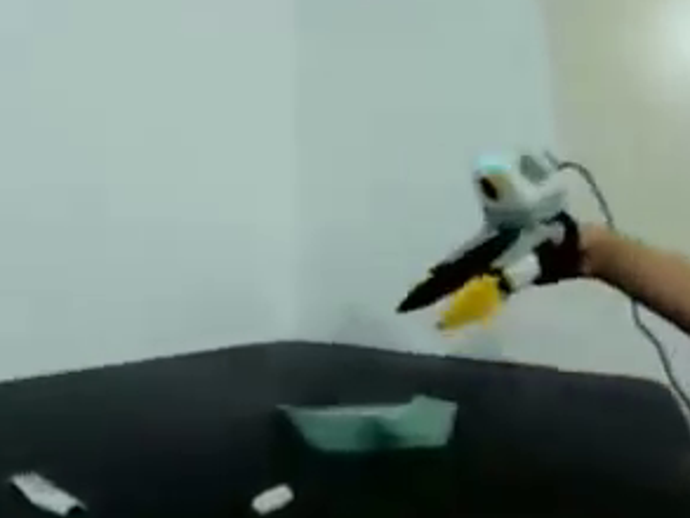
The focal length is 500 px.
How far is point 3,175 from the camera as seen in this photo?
1.552ft

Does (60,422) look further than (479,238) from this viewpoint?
No

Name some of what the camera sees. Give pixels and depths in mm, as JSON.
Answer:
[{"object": "green dustpan", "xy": [370, 422], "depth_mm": 361}, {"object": "black tabletop", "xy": [210, 439], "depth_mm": 361}, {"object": "white wall", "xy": [45, 38], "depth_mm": 505}]

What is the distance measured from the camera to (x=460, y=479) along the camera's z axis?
0.990ft

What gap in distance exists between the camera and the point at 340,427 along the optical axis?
35.7cm

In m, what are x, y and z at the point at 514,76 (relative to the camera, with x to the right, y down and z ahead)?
(0.290, -0.307, 0.758)

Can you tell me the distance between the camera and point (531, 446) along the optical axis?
36.6 centimetres

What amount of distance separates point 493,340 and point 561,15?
56.4 cm

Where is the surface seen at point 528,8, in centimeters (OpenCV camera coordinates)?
(33.0, -43.7, 74.1)

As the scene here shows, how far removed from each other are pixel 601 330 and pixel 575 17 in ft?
1.682

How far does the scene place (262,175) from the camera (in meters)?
0.865

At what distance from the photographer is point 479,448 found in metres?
0.365

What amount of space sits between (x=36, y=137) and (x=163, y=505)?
19.01 inches

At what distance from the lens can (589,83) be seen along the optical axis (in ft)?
2.290

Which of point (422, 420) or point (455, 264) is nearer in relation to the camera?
point (422, 420)

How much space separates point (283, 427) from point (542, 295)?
19.74 inches

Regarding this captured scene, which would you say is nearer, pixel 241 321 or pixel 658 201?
pixel 658 201

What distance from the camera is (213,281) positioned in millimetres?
772
